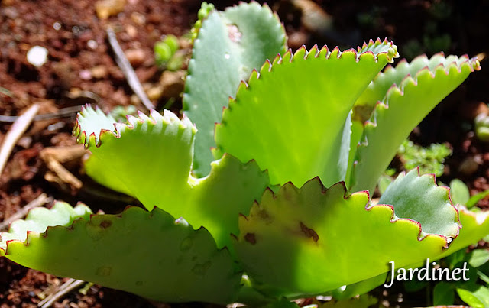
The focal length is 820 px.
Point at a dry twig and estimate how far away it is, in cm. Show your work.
Location: (127, 69)
Edge pixels: (107, 28), (149, 109)
Size in the image = √((149 - 107)² + (109 - 28)²) = 91 px
Actual size ≈ 6.8 cm
Distance = focal length × actual size / size in the image = 820 × 6.8 / 91 = 61.3 cm
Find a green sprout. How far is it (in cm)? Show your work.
Location: (424, 157)
Edge pixels: (398, 153), (444, 160)
Size in the image = √((444 - 398)² + (160 - 153)²) = 47 px
Actual size ≈ 3.0 cm
Distance = focal length × actual size / size in the image = 820 × 3.0 / 47 = 52.3 cm
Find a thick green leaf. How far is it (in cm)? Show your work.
Location: (339, 235)
Edge pixels: (237, 251), (455, 217)
Size in the image = √((455 - 237)² + (251 - 217)²) = 221 px
Actual size ≈ 9.7 cm
Distance = focal length × actual size / size in the image = 820 × 9.7 / 221 = 36.0 cm
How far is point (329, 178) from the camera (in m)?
0.41
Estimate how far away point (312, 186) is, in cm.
34.9
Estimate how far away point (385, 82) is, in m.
0.43
